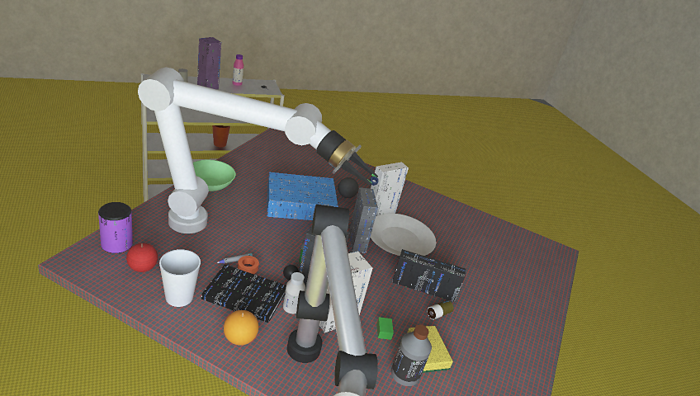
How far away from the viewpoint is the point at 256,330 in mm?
1169

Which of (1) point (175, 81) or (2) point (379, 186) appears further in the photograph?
(2) point (379, 186)

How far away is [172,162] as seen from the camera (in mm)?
1363

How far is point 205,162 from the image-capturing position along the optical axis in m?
1.695

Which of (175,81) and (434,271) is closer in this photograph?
(175,81)

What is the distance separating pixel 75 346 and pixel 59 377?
14.4 cm

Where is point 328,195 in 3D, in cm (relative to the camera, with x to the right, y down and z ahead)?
(-6.6, -0.6, 163.1)

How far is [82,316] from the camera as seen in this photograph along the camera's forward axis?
219.2 cm

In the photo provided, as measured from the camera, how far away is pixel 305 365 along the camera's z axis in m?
1.174

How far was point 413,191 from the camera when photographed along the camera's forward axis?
186.2 centimetres

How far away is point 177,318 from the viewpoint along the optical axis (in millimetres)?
1215

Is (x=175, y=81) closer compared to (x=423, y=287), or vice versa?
(x=175, y=81)

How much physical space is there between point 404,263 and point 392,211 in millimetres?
322

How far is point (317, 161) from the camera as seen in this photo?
6.263 ft

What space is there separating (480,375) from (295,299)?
0.462 m

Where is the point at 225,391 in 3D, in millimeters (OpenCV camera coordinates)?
(-466, 726, 2033)

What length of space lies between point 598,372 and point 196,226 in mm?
1995
